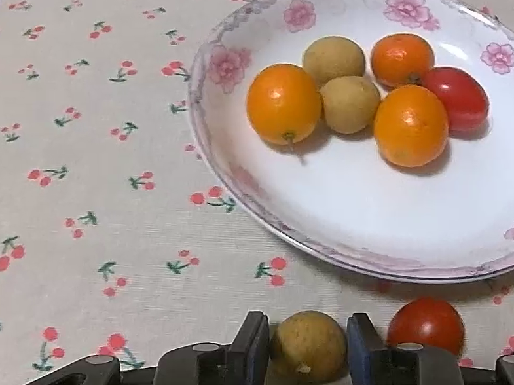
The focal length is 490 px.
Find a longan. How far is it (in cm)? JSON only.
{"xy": [308, 344], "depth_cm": 14.9}
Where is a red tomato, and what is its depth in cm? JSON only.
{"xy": [457, 99], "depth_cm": 22.2}
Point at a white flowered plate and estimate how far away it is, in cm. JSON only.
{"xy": [378, 223], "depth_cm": 20.9}
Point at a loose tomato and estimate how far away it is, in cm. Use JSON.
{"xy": [425, 326], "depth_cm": 16.8}
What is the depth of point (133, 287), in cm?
18.8
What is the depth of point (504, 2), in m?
0.314
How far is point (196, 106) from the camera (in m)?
0.198
